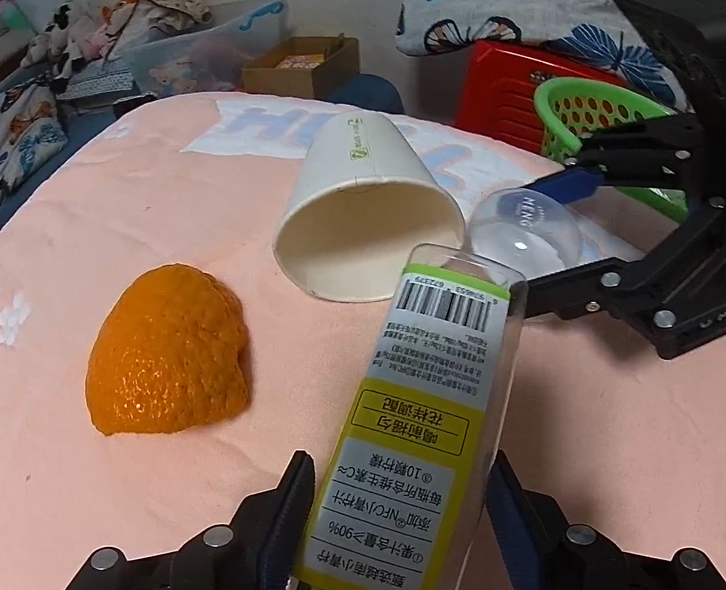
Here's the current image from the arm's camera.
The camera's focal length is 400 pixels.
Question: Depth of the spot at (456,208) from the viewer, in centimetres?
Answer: approx. 15.0cm

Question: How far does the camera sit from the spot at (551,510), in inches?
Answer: approx. 2.9in

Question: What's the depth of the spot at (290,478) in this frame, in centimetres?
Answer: approx. 9.1cm

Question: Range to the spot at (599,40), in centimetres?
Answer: approx. 49.8cm

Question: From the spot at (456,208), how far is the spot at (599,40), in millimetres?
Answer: approx. 651mm

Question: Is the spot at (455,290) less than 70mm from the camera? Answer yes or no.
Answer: no

